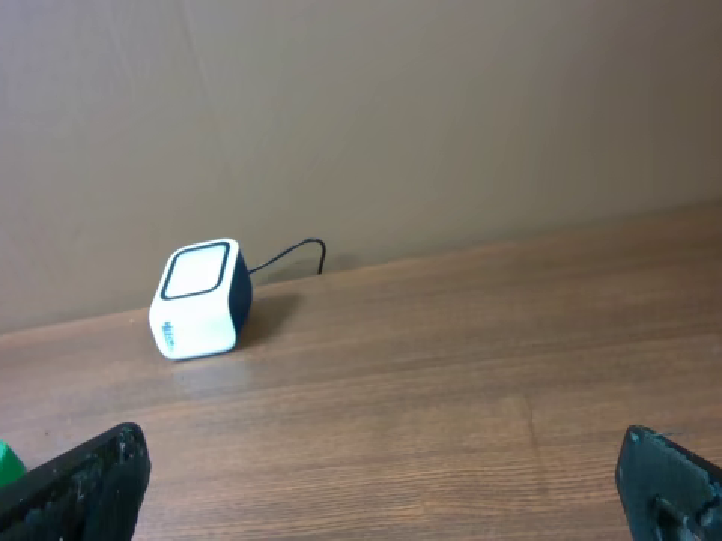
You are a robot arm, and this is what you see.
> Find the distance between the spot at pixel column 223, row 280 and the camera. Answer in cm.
52.9
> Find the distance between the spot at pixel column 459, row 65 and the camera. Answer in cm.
54.5
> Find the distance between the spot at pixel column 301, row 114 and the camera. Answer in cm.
58.6
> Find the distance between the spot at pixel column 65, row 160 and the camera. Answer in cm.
63.7
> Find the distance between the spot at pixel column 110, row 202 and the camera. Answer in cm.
65.8
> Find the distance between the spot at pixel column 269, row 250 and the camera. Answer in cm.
66.9
